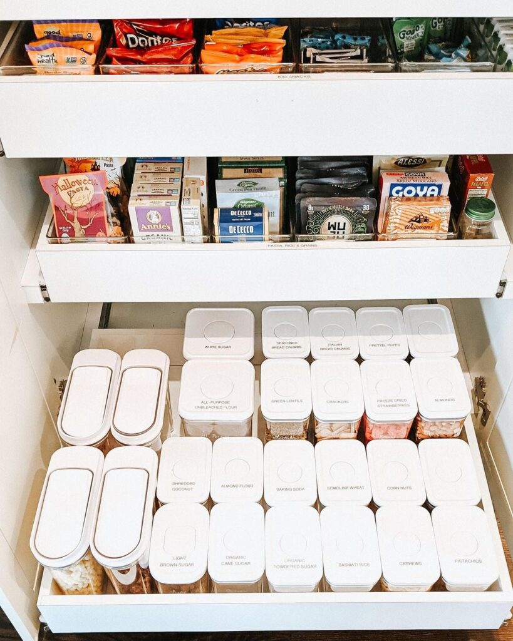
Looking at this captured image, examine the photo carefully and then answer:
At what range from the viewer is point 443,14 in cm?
113

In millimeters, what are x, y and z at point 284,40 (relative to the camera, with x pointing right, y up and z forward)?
(51, 510, 1289)

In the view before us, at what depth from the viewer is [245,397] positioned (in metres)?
1.57

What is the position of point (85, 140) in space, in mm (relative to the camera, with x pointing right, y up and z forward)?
(-303, 319, 1255)

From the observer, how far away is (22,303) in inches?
56.8

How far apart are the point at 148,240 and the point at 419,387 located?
68cm

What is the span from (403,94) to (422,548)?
0.86 meters

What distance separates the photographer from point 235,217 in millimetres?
1406

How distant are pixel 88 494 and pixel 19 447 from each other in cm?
17

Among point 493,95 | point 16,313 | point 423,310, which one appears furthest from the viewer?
point 423,310

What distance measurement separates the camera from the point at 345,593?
1371 millimetres

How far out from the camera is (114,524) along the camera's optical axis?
1.38m

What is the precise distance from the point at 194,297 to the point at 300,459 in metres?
0.41

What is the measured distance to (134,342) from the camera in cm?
181

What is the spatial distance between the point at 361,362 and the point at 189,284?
1.62 feet

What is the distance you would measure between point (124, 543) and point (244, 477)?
0.28 m

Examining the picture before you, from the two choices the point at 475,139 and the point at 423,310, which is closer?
the point at 475,139

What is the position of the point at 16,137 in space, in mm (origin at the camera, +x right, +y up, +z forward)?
(-420, 321, 1242)

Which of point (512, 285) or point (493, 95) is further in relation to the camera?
point (512, 285)

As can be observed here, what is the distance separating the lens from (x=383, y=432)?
1.58 m

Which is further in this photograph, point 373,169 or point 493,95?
point 373,169

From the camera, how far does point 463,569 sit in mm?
1380

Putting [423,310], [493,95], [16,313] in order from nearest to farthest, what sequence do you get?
[493,95]
[16,313]
[423,310]
